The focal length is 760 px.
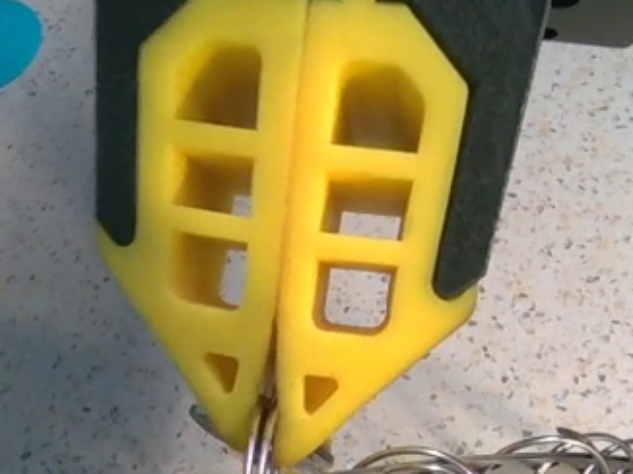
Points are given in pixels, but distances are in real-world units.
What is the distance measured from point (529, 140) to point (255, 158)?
267mm

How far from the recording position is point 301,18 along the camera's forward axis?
90 millimetres

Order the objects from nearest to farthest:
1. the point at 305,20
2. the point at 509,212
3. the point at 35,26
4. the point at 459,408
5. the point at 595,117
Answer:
the point at 305,20
the point at 459,408
the point at 509,212
the point at 595,117
the point at 35,26

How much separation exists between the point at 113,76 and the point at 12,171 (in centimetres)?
29.3

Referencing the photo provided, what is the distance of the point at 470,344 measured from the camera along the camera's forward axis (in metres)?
0.292

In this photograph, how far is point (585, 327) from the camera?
292 millimetres

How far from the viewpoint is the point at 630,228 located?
313 mm

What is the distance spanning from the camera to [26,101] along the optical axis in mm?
384

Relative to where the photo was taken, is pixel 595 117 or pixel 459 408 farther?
pixel 595 117

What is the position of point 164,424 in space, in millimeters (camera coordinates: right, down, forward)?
(-59, 73, 285)

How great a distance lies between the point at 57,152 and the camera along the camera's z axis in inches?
14.31

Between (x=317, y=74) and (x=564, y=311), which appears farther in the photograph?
(x=564, y=311)

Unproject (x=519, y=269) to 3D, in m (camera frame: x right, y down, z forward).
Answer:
(0.079, 0.013, 0.307)

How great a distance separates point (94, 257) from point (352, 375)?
0.252 m

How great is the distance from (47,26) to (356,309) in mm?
248

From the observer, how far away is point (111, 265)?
0.100 metres

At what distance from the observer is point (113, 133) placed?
9.6cm

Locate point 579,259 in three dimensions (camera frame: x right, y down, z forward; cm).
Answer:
(10.2, 0.9, 30.7)

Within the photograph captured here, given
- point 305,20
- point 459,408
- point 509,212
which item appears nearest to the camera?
point 305,20

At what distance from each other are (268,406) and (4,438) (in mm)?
225

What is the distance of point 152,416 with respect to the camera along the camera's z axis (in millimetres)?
287

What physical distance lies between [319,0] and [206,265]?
0.038 meters
